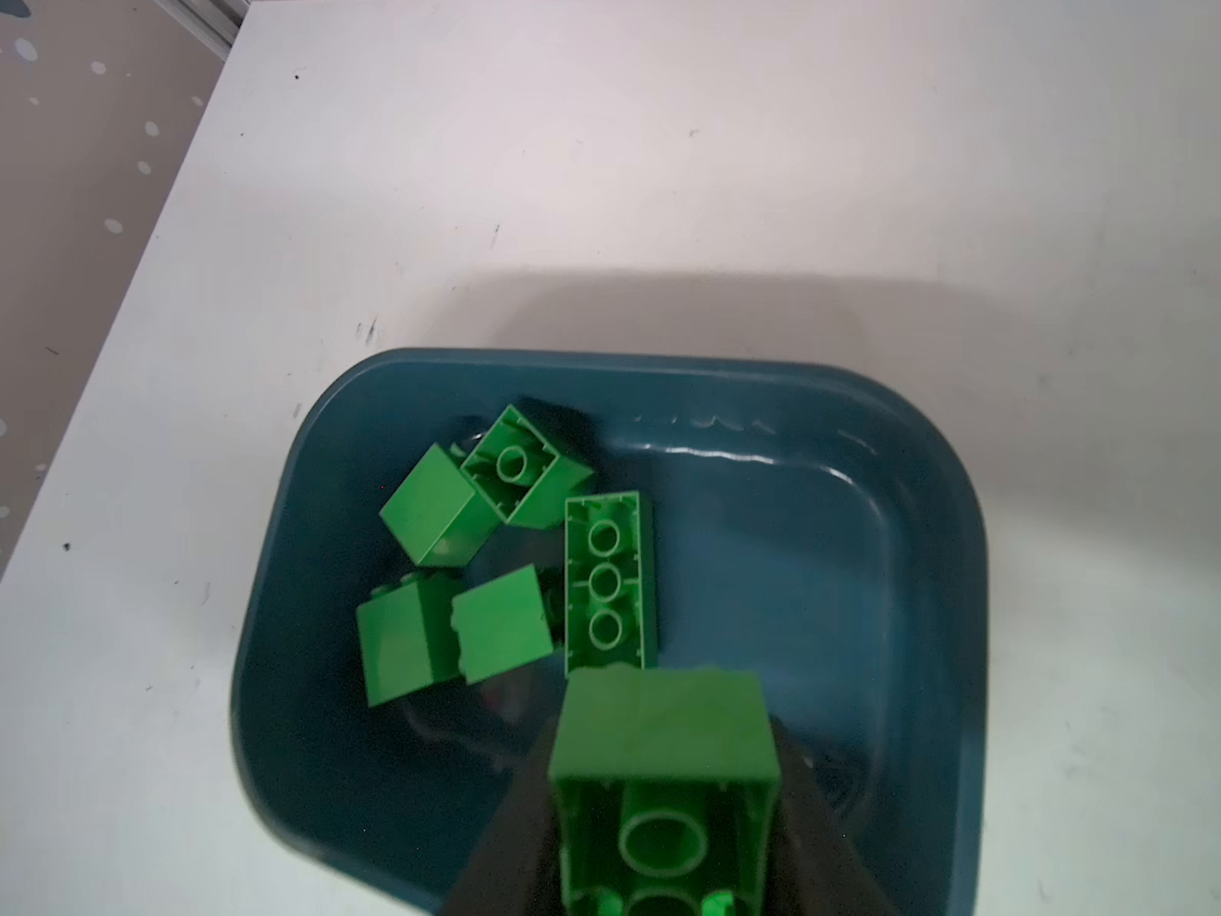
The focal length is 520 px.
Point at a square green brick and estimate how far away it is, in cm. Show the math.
Pixel: (436, 515)
Opposite edges: (402, 483), (479, 548)
Apparent span = √((479 - 402)² + (548 - 483)²) = 101 px
Actual span ≈ 4.2 cm
Depth = focal length × actual span / apparent span = 520 × 4.2 / 101 = 21.6 cm
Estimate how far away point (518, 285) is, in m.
0.272
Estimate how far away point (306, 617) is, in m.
0.212
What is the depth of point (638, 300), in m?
0.250
